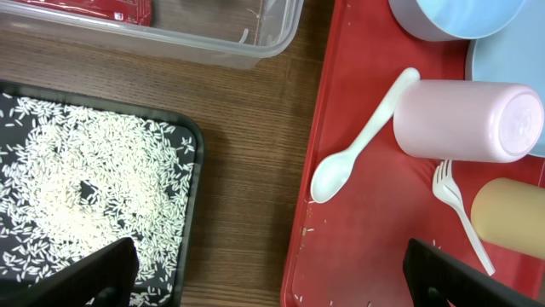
the light-blue bowl at pixel (506, 55) z-depth:
28.7 centimeters
fingertips to the red tray at pixel (343, 272):
21.7 centimeters
side offset from the jaws to the spoon at pixel (334, 170):
right by 5.8 centimeters
remaining stroke from the jaw tips to the black tray at pixel (14, 89):
14.1 centimeters
the spoon at pixel (334, 170) along-axis offset from the fingertips:
15.8 centimeters
the light-blue bowl at pixel (506, 55) sideways distance from gripper:
right by 24.5 centimeters
